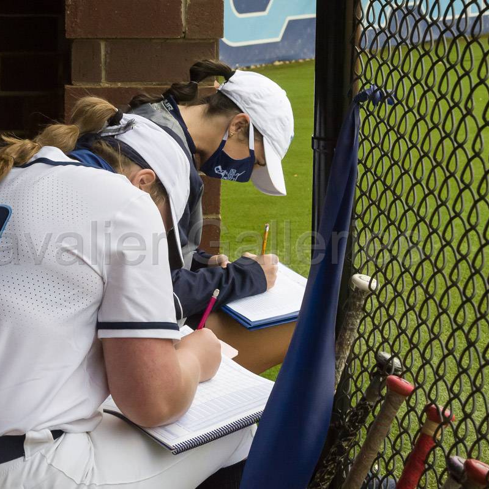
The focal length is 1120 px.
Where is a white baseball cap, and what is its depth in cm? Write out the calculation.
Location: (159, 161)
Edges: (131, 114), (182, 262)
Size in the image = sqrt((182 - 131)^2 + (262 - 114)^2) = 157 px
Real size: about 31.6 cm
Depth = focal length * real size / size in the image = 1120 * 31.6 / 157 = 225.4 cm
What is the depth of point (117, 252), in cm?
188.0
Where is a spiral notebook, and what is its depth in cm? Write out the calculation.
Location: (212, 408)
Edges: (149, 434), (272, 383)
Size in the image = sqrt((272 - 149)^2 + (434 - 383)^2) = 133 px
Real size: about 24.4 cm
Depth = focal length * real size / size in the image = 1120 * 24.4 / 133 = 205.5 cm
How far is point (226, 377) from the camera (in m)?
2.163
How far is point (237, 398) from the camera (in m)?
2.075
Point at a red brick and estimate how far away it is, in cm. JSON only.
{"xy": [0, 33], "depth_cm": 328.0}
